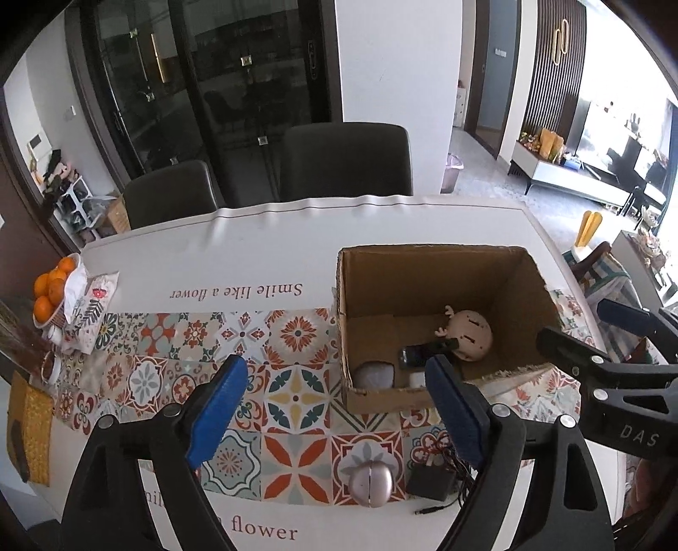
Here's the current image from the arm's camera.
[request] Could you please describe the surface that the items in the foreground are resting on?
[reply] They are on a table with a white cover that has a colourful patterned-tile design in the middle.
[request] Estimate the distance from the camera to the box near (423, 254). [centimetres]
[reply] 27 cm.
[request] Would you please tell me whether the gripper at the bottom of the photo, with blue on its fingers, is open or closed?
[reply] The gripper is open, with its two fingers spread apart.
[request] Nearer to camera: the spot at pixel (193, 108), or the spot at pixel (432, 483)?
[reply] The spot at pixel (432, 483).
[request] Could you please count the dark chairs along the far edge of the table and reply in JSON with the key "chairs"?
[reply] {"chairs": 2}
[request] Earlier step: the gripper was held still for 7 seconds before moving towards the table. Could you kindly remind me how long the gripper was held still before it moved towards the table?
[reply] The gripper was held still for 7 seconds.
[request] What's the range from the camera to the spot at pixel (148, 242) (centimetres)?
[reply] 55 cm.
